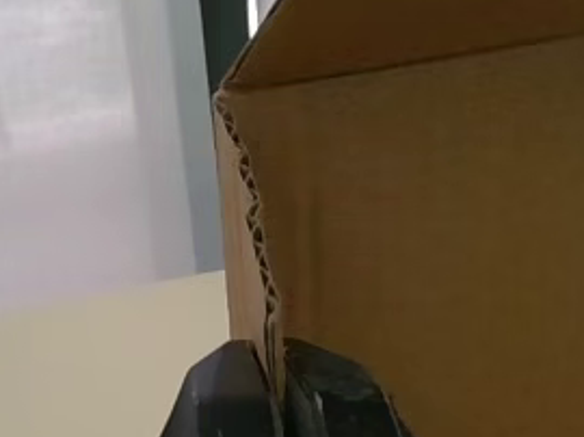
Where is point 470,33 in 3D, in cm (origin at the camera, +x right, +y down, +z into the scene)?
(2.6, -2.7, 13.2)

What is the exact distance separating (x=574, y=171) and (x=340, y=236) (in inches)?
1.83

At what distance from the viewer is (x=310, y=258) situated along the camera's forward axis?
0.428 ft

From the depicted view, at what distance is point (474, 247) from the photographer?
0.479ft

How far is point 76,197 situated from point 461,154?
609 mm

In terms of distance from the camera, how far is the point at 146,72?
0.702 meters

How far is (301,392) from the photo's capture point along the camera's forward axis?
7.7 centimetres

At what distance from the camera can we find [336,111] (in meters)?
0.129

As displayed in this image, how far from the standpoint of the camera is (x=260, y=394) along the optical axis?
0.252ft

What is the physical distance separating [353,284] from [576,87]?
0.051 meters

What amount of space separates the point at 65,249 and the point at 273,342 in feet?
2.198

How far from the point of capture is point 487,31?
13.3 centimetres

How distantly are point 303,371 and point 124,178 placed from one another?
26.00 inches

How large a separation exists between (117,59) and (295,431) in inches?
25.55

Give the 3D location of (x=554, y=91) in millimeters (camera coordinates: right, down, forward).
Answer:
(43, -21, 148)

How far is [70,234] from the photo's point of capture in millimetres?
721

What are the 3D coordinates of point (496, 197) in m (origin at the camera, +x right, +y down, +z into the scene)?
(0.033, -0.003, 0.146)

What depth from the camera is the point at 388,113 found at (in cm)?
13.4
